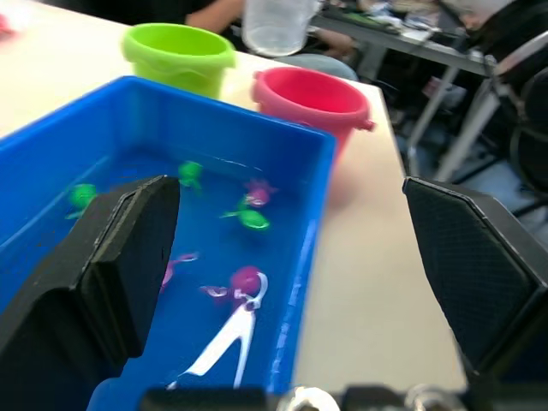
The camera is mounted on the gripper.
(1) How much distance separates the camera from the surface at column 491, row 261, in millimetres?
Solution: 63 mm
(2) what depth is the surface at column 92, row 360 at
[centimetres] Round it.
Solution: 6 cm
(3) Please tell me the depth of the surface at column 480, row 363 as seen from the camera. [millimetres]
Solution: 67 mm
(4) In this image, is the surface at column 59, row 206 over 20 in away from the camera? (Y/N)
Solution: N
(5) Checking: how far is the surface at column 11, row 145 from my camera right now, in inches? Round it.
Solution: 8 in
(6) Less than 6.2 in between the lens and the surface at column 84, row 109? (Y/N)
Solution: N
